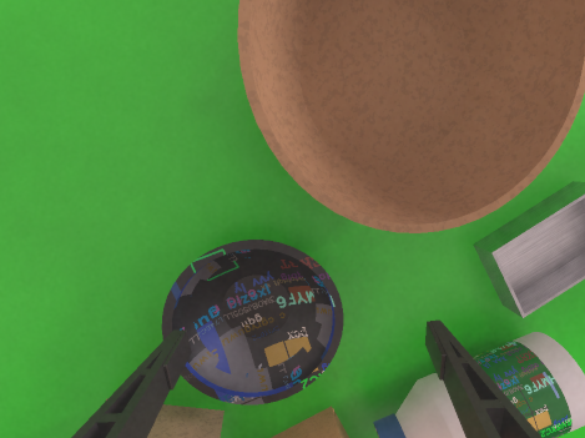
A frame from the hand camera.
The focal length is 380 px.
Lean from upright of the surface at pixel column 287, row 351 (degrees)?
48
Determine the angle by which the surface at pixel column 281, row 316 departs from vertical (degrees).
89
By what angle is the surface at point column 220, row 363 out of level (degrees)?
48
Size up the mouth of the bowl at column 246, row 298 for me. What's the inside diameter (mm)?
77
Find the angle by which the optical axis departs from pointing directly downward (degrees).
11
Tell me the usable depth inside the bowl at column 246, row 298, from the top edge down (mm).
24
